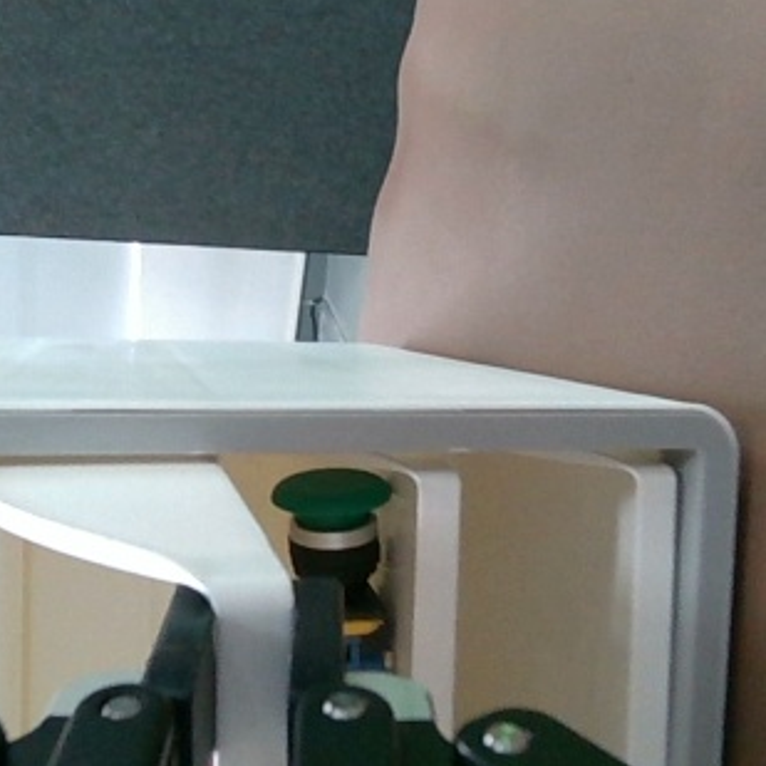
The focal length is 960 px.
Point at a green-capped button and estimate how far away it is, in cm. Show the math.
Location: (328, 499)
Edges: (273, 500), (387, 500)
Size in pixels = 387 - 273 = 114 px
True size ~ 3.6 cm
Distance from the camera = focal length * true size / size in pixels = 960 * 3.6 / 114 = 30.3 cm
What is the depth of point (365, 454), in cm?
25.1
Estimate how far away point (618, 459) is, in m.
0.27
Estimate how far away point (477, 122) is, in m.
0.50
